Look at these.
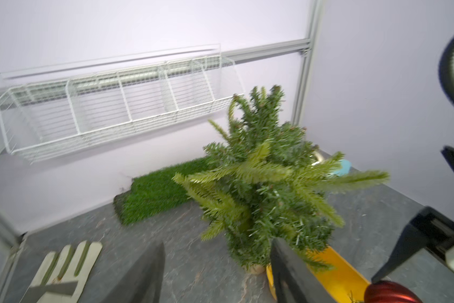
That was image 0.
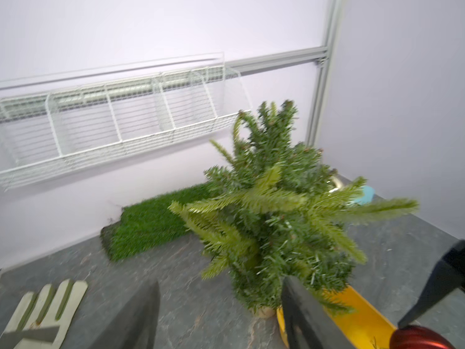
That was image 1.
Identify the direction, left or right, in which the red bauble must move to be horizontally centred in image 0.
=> Left.
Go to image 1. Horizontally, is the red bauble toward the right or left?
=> Right.
